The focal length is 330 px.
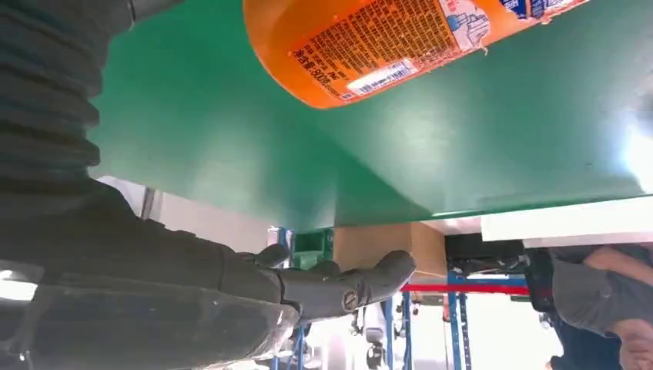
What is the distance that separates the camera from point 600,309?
126.4 cm

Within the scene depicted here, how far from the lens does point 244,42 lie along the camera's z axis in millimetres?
224

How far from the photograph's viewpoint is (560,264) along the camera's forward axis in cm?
137.7

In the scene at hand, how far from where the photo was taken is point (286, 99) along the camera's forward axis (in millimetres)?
291

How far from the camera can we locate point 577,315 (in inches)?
51.06

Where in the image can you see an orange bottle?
[401, 42]

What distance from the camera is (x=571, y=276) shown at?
4.410 ft

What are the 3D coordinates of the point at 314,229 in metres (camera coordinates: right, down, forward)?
(-0.033, 0.112, 0.900)

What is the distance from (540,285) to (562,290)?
0.13 m

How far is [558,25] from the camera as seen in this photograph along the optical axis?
0.20 m

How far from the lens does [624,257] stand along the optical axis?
1.26 m

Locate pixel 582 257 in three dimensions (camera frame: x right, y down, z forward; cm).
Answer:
(104.0, 28.5, 133.7)
